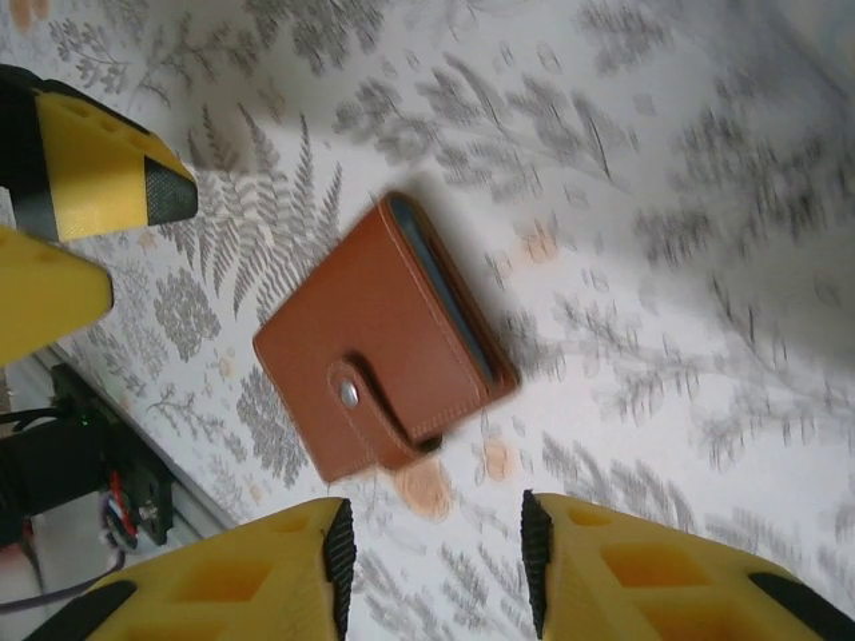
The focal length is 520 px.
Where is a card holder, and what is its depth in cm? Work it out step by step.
Location: (381, 353)
Edges: (325, 260), (432, 449)
Size in pixels = sqrt((432 - 325)^2 + (449 - 260)^2) = 217 px
Actual size ≈ 7.7 cm
Distance from the camera = focal length * actual size / size in pixels = 520 * 7.7 / 217 = 18.5 cm
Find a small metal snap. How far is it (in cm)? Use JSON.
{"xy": [349, 394], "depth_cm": 18.4}
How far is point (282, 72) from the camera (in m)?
0.20
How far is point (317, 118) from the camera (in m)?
0.20
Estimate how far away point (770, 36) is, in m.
0.11
